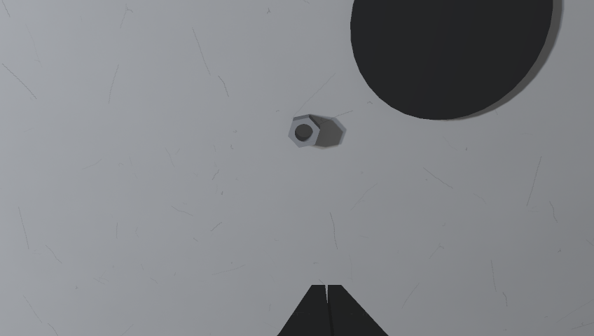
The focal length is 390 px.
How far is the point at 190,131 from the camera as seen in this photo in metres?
0.232

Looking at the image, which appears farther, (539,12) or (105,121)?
(105,121)

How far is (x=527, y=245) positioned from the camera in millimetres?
249

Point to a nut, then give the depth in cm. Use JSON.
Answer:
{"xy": [300, 139], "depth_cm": 22.4}

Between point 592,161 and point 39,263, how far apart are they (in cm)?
36.0

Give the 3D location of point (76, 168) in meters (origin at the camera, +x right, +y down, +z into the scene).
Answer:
(-0.138, 0.000, 0.244)

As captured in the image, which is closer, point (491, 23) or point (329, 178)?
point (491, 23)

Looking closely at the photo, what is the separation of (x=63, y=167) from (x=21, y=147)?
27mm

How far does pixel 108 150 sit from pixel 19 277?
12.6cm

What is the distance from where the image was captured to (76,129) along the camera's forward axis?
23.4cm

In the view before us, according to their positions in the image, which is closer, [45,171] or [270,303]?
[45,171]

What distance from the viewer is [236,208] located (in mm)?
249

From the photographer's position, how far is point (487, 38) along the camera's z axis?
201 millimetres

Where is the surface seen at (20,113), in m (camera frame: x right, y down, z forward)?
(-0.164, -0.033, 0.232)

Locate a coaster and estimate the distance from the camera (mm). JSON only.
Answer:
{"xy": [446, 51], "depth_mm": 205}

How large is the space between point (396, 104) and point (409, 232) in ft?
0.279

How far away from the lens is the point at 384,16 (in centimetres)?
20.0

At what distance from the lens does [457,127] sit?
22.3 centimetres

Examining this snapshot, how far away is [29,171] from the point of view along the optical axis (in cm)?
24.6
